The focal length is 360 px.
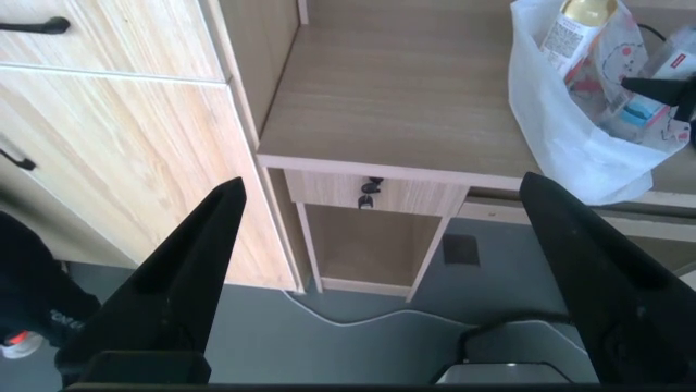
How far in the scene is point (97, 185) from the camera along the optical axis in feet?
2.151

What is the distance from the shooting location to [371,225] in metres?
1.110

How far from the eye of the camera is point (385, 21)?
0.687m

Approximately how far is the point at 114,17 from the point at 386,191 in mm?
401

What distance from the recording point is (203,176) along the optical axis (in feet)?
1.933

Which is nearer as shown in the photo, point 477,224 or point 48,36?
point 48,36

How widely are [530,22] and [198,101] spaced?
0.500m

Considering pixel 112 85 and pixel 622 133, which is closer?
pixel 112 85

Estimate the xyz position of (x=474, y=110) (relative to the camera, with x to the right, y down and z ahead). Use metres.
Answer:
(0.195, -0.146, 0.560)

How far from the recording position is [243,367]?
101.2 centimetres

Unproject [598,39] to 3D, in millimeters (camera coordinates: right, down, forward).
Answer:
(388, -257, 558)

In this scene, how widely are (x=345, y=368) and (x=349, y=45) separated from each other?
83.9 cm

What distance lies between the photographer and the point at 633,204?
0.580 m

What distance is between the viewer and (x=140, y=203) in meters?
0.693

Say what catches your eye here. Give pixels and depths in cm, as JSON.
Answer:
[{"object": "bag", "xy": [566, 142], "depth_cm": 42.0}]

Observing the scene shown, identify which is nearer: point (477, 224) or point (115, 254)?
point (115, 254)

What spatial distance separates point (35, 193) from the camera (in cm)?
74.0

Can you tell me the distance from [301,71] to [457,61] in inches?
10.66
